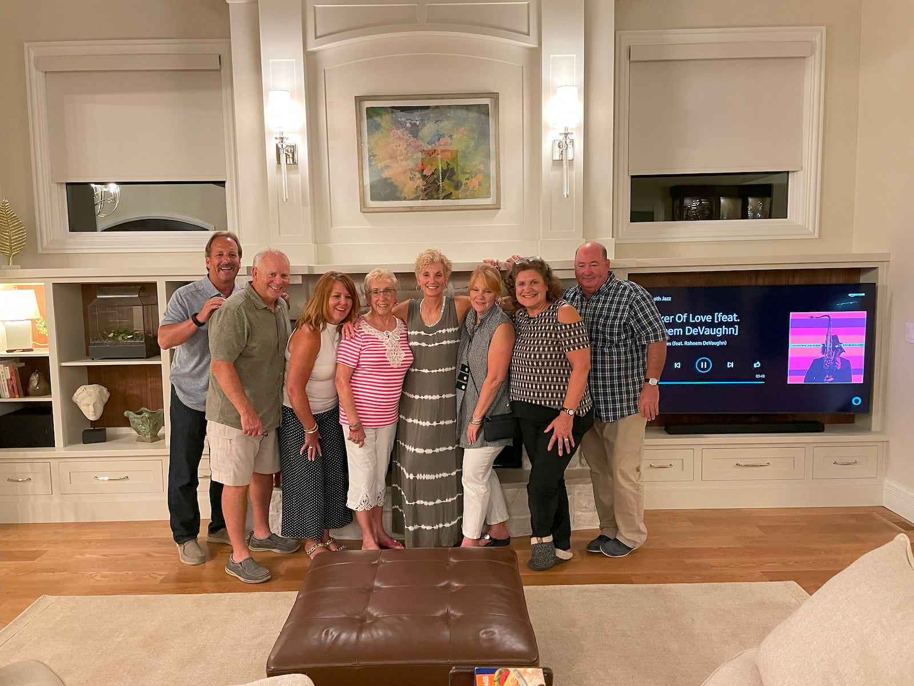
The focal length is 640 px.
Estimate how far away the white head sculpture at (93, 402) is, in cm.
394.5
